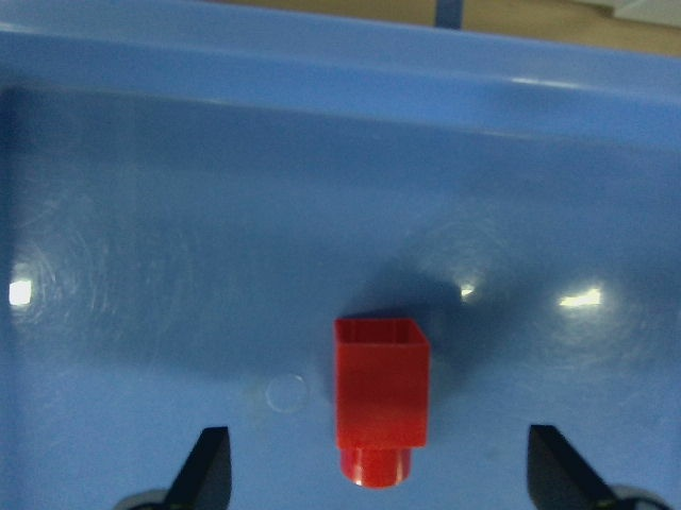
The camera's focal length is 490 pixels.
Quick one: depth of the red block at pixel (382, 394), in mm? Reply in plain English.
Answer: The camera is separated from the red block at pixel (382, 394) by 163 millimetres.
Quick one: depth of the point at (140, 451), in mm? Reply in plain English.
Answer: The camera is separated from the point at (140, 451) by 199 millimetres.
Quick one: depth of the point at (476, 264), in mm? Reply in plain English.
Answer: The camera is separated from the point at (476, 264) by 194 millimetres.
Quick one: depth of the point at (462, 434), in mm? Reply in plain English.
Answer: The camera is separated from the point at (462, 434) by 206 millimetres.
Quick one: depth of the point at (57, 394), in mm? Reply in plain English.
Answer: The camera is separated from the point at (57, 394) by 193 millimetres.
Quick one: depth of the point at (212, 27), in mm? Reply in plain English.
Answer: The camera is separated from the point at (212, 27) by 134 millimetres.
